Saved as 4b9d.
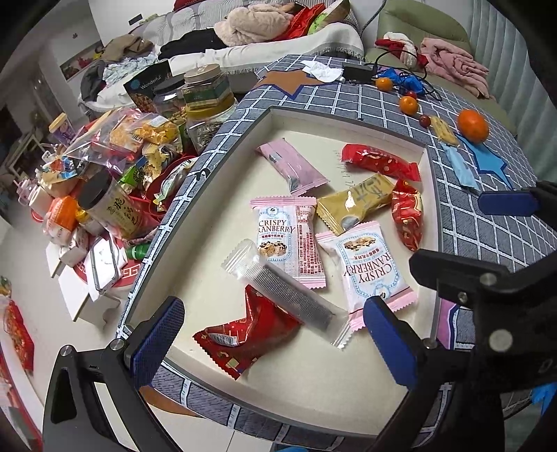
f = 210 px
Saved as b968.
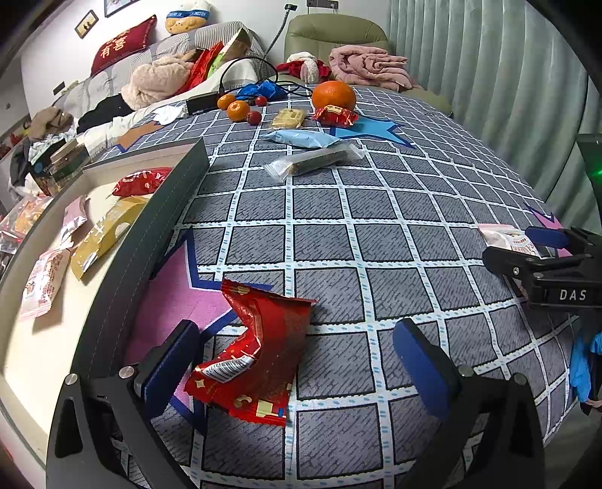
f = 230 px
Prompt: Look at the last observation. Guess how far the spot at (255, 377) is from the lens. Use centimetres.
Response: Roughly 8.0 cm.

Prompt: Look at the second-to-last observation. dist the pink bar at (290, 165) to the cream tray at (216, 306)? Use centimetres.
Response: I'd say 14.5 cm.

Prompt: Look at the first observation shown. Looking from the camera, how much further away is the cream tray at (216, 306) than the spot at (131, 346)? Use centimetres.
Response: About 9.7 cm further away.

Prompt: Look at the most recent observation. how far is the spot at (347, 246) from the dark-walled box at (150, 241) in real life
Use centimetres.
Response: Looks like 12.8 cm.

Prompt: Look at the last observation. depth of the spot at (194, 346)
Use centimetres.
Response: The depth is 9.6 cm.

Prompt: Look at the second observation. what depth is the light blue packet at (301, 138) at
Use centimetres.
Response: Roughly 22.1 cm from the viewpoint.

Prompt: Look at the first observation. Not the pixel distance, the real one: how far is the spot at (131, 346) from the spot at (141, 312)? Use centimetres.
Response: 8.7 cm or so.

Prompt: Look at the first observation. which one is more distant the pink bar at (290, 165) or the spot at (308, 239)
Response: The pink bar at (290, 165) sits farther back.

